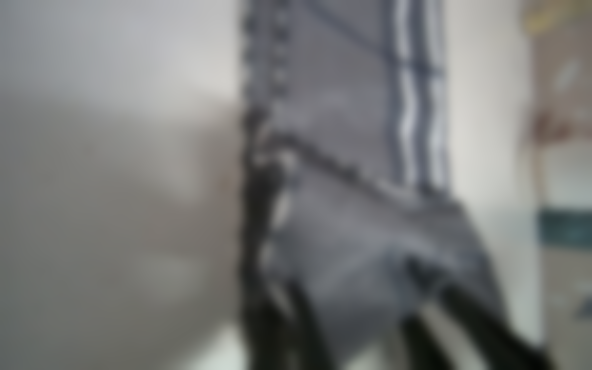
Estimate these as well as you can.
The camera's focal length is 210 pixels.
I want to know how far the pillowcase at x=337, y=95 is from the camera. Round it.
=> ~13 centimetres
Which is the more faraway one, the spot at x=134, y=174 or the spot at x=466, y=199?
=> the spot at x=466, y=199
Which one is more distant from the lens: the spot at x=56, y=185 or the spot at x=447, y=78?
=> the spot at x=447, y=78
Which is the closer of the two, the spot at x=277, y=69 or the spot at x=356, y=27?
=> the spot at x=277, y=69
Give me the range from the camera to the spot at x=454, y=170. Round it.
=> ~23 centimetres
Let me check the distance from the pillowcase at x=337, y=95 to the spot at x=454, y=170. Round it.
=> ~19 centimetres
